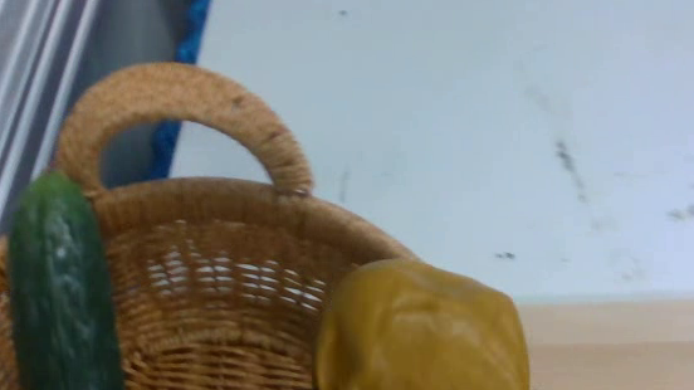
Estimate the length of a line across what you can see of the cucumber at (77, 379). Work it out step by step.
Physical size ≈ 3.6 cm
Edges: (21, 387), (123, 373)
Size in the image = sqrt((123 - 21)^2 + (387 - 373)^2) = 103 px
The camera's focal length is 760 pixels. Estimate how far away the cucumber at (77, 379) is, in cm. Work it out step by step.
Depth = focal length * physical size / size in the image = 760 * 3.6 / 103 = 26.6 cm
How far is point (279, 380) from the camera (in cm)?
35.1
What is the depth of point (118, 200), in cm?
32.0
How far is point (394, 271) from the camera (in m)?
0.173
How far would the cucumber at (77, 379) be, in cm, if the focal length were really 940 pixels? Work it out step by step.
Depth = focal length * physical size / size in the image = 940 * 3.6 / 103 = 32.9 cm
